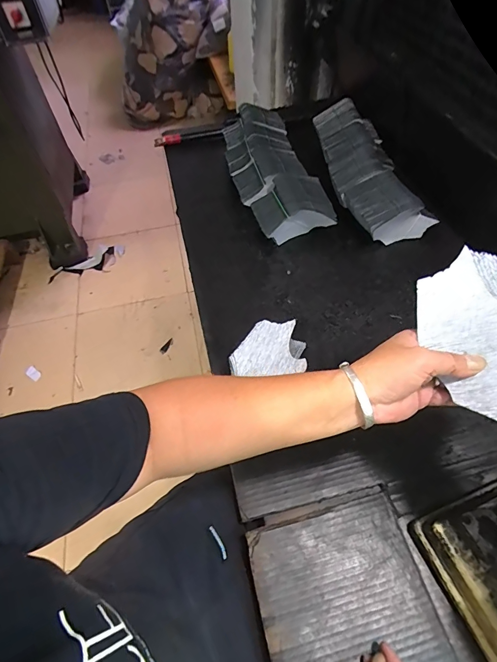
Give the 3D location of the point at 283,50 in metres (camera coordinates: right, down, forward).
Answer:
(0.118, -0.938, 1.252)

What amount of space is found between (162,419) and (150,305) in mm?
1404

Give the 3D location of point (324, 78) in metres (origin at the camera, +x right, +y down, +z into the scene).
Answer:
(0.263, -0.872, 1.293)

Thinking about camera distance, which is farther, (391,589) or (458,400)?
(391,589)

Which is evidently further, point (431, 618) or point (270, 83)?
point (270, 83)

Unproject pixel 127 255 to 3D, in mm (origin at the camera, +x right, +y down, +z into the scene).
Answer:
(-588, -370, 1821)

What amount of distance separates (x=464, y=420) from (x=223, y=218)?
23.20 inches

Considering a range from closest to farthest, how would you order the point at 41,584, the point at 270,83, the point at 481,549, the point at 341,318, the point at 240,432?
the point at 41,584
the point at 240,432
the point at 481,549
the point at 341,318
the point at 270,83

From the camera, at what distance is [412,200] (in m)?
0.701

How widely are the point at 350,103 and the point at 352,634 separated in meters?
1.022

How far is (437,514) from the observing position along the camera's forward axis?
0.459 metres

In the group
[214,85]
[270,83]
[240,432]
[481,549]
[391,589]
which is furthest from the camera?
[214,85]

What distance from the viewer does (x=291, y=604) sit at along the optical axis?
17.47 inches

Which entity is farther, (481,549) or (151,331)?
(151,331)

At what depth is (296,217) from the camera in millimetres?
737

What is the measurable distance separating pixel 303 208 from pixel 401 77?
15.63 inches

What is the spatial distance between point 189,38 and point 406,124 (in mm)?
1837

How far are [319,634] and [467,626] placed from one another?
0.164 m

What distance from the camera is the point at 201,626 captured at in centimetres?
41.2

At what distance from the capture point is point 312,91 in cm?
135.9

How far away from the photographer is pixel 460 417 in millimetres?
549

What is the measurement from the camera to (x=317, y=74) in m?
1.305

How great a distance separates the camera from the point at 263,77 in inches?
56.56
